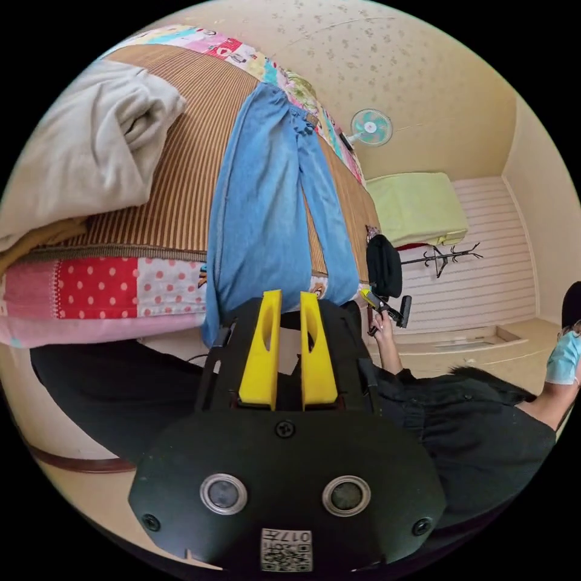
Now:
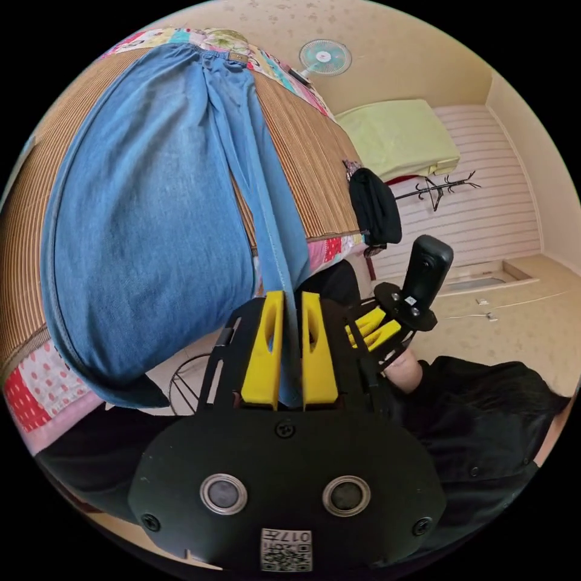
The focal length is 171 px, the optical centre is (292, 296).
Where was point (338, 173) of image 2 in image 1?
[361, 236]
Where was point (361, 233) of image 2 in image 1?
[369, 284]
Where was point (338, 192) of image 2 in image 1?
[359, 250]
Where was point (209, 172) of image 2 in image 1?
[296, 220]
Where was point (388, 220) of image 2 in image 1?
[392, 278]
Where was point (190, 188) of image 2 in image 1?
[287, 226]
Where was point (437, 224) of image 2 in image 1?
[438, 290]
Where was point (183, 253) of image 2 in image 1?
[282, 261]
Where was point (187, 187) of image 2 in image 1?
[286, 225]
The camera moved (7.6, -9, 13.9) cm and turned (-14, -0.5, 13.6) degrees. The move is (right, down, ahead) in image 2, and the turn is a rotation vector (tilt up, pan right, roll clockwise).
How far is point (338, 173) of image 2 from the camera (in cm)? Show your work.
Same point in image 1: (361, 236)
Lens distortion: too large to triangulate
Depth by eye: about 58.1 cm
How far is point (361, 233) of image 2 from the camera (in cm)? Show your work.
Same point in image 1: (369, 284)
Lens distortion: too large to triangulate
Depth by eye: about 61.7 cm
